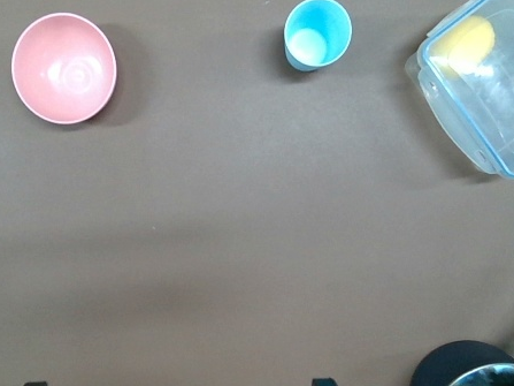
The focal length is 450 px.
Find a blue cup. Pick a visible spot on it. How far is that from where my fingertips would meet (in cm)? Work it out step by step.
Where the fingertips would meet: pixel (182, 385), depth ≈ 16.4 cm
Blue cup: pixel (317, 31), depth ≈ 57.5 cm
Forward = object depth − fingertip depth = 57.5 − 16.4 = 41.1 cm
Right of the fingertips ≈ 14.8 cm
Down from the fingertips ≈ -30.8 cm
Distance = √(forward² + right² + down²) = √(41.1² + 14.8² + (-30.8)²) = 53.4 cm
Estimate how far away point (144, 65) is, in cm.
59.8
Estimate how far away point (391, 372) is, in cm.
64.0
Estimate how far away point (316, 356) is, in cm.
64.2
